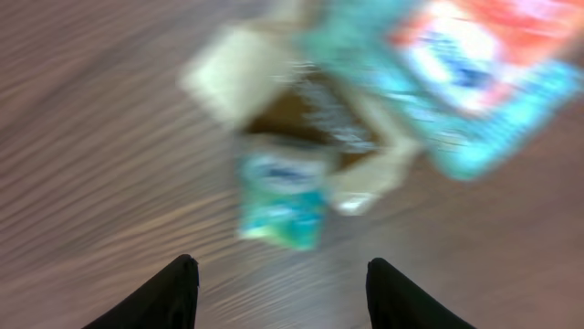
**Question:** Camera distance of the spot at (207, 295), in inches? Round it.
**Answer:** 10 inches

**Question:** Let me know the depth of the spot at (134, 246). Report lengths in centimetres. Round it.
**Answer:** 23 centimetres

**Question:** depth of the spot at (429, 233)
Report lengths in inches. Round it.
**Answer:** 9 inches

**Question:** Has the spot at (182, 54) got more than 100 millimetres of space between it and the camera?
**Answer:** yes

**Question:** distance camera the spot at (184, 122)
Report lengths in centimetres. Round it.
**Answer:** 21 centimetres

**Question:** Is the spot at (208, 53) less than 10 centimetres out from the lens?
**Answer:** no

